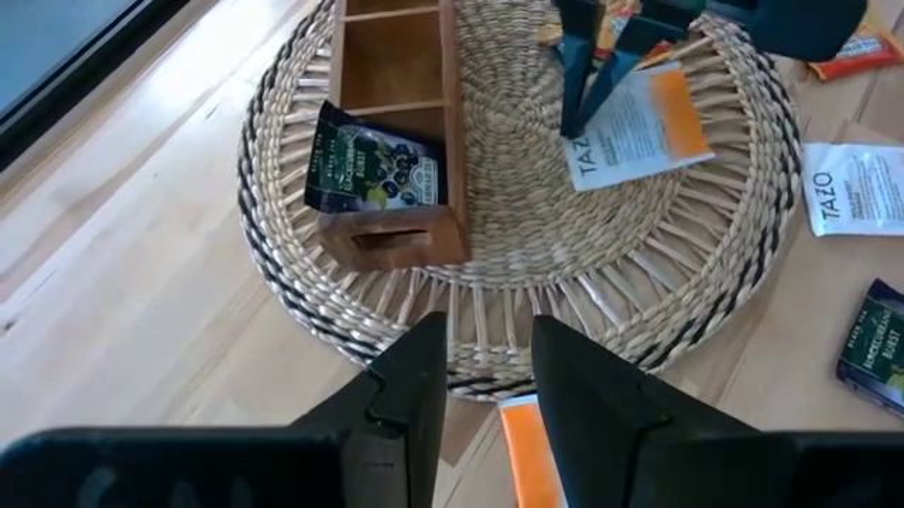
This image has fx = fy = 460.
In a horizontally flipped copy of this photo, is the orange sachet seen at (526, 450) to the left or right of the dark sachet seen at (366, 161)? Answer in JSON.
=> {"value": "left"}
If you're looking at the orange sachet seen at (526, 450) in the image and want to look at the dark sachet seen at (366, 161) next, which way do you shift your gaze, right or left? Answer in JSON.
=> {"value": "left"}
